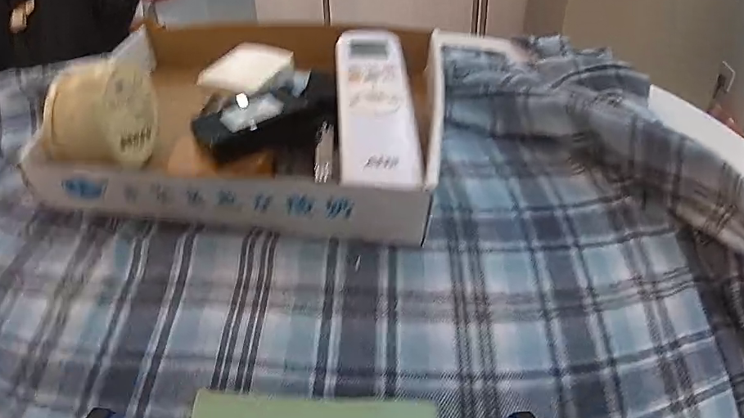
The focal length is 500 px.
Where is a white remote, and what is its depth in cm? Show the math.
Location: (375, 105)
Endpoints: (338, 111), (413, 107)
Span in pixels = √((413 - 338)² + (111 - 107)²) = 75 px
Real span ≈ 4.1 cm
Depth = focal length × real span / span in pixels = 500 × 4.1 / 75 = 27.3 cm
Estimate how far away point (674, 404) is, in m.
0.177
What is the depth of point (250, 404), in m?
0.195
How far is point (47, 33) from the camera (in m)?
1.203
